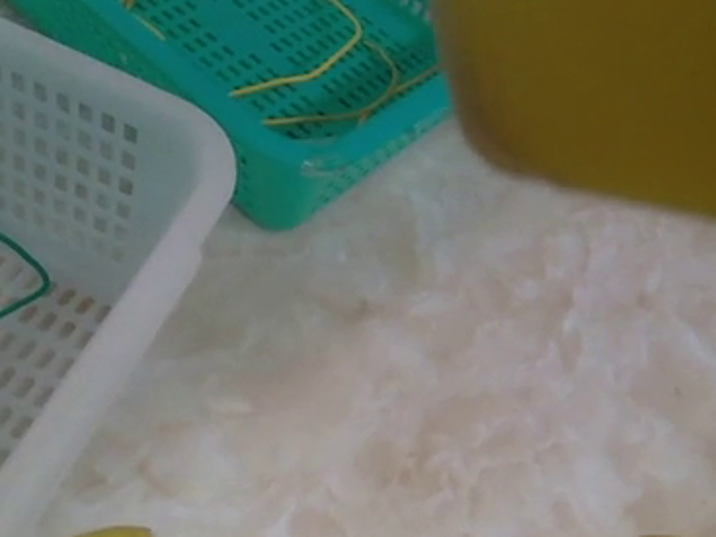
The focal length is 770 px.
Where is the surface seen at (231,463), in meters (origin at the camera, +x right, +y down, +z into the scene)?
(-0.056, 0.087, 0.341)

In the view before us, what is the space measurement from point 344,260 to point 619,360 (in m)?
0.159

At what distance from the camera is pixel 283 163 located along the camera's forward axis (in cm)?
30.6

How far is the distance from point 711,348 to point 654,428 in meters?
0.071

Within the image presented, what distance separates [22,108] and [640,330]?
1.092ft

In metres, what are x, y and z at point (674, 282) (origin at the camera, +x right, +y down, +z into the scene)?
(0.190, 0.008, 0.452)

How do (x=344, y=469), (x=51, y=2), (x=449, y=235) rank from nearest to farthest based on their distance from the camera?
(x=344, y=469), (x=51, y=2), (x=449, y=235)

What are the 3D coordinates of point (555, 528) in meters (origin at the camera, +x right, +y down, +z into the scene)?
(0.092, 0.121, 0.352)

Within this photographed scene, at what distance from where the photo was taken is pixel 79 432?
23.1 centimetres

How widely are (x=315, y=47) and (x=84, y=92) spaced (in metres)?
0.216

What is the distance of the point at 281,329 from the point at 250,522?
9.7 centimetres

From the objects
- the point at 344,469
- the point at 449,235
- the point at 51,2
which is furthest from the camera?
the point at 449,235

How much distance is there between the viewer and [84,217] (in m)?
0.353

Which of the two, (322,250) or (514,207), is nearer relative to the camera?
(322,250)

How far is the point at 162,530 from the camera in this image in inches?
12.59

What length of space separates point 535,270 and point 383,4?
0.223 metres

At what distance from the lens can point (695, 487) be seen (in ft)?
1.236

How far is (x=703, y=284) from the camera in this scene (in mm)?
456

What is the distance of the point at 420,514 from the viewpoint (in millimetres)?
344

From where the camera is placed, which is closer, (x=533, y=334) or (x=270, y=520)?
(x=270, y=520)

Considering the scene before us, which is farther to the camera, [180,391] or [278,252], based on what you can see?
[278,252]

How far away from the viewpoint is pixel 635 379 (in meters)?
0.407

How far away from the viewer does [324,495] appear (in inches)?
13.41
